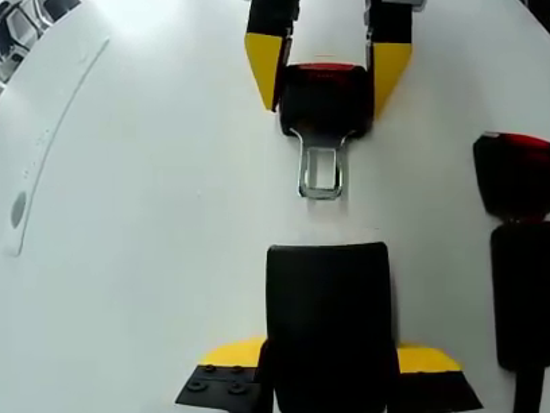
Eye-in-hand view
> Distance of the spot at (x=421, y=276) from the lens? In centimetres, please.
12.1 centimetres, roughly.
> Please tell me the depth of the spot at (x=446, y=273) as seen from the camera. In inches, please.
It's about 4.7 inches away.
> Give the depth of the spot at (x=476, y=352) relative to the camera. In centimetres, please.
The spot at (x=476, y=352) sits about 10.0 centimetres away.
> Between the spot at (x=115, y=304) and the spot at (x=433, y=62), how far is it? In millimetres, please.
The distance is about 269 millimetres.
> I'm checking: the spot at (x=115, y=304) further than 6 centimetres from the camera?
yes
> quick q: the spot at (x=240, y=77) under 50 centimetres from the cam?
yes
